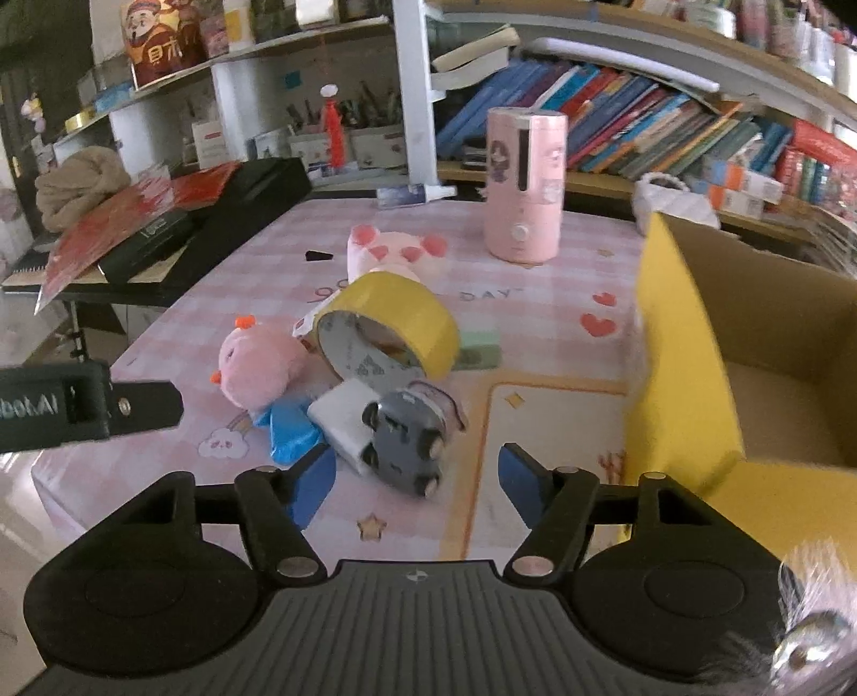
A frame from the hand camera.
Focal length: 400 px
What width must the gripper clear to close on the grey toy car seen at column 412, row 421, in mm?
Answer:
about 46 mm
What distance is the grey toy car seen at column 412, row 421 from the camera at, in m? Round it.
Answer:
about 0.19 m
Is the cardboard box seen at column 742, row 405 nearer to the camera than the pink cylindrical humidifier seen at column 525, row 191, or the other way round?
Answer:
the cardboard box
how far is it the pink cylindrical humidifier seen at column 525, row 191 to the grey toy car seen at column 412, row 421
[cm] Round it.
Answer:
about 28 cm
